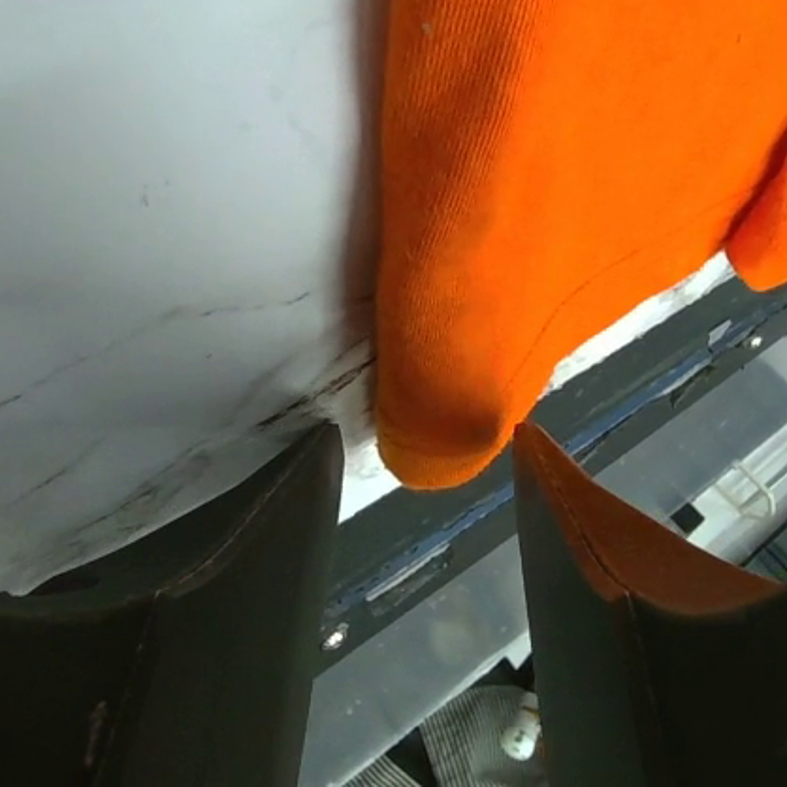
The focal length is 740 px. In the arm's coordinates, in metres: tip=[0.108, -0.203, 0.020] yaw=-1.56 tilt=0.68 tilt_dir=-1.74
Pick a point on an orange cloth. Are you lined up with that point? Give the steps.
Orange cloth: pixel (646, 76)
Going straight down, the gripper lands at: (417, 437)
Gap right in the image ≈ 0.055 m
Gap up in the image ≈ 0.056 m
Image right, in the arm's axes = (cos(yaw), sin(yaw)) = (cos(-1.56), sin(-1.56)) = (0.011, -1.000)
Image up, in the arm's axes = (-sin(yaw), cos(yaw)) = (1.000, 0.011)
Move = gap right × image right + gap up × image up = 0.055 × (0.011, -1.000) + 0.056 × (1.000, 0.011) = (0.057, -0.054) m
Goal = tip + move = (0.108, -0.203) + (0.057, -0.054) = (0.165, -0.257) m
Length of the move = √(0.057² + (-0.054)²) = 0.079 m
Lined up (within 0.02 m)? 0.079 ≥ 0.02, so no
